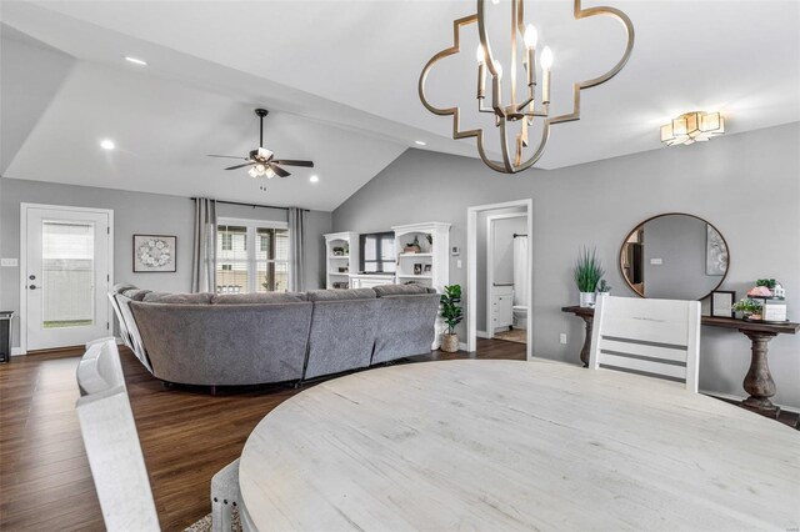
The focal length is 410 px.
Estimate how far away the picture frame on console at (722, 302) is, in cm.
350.0
